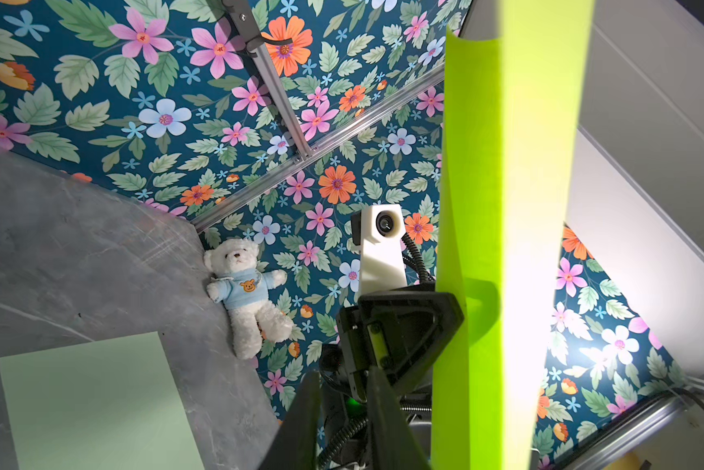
find the forward offset of the pale green sheet at <94, 404> from the fingertips along the approach axis
Report lengths in inches. No need to be exact. Answer in a sentence. The remaining forward travel before the fingers are even with the pale green sheet at <94, 404> is 6in.
In the wrist camera, up or down from the end effector centerline, how far is the pale green sheet at <94, 404>? Report lengths in inches. No need to be exact. Answer in a sentence. On the wrist cam picture, the pale green sheet at <94, 404> is away from where the fingers aim, vertically, by 10in down.
State the lateral offset of the pale green sheet at <94, 404> with respect to the gripper tips. Report lengths in inches. No need to be exact. Answer in a sentence. Compared with the fingertips, the pale green sheet at <94, 404> sits off to the side by 13in to the left.
